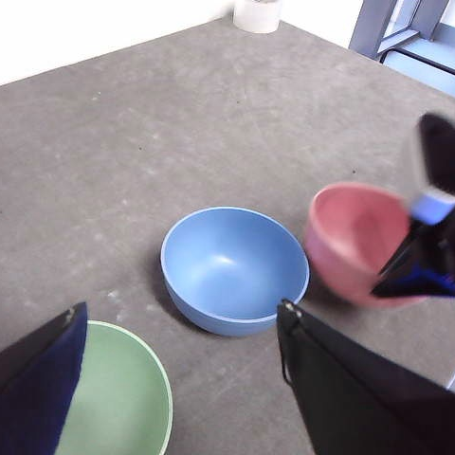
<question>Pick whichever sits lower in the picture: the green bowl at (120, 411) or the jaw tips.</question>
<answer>In the picture, the green bowl at (120, 411) appears lower than the jaw tips.</answer>
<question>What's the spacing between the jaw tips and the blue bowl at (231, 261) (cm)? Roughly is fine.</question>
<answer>The separation between the fingertips and the blue bowl at (231, 261) measures 38 cm.</answer>
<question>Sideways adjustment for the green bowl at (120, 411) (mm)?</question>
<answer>Lining my fingers up with the green bowl at (120, 411) takes a sideways move of 55 mm to the left.</answer>
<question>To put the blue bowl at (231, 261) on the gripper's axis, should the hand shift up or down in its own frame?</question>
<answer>To aim directly at the blue bowl at (231, 261), the end effector must shift, in its own frame, down.</answer>
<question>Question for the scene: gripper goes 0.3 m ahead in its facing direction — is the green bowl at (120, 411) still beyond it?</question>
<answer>No.</answer>
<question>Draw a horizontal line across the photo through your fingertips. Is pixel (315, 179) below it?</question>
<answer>No.</answer>
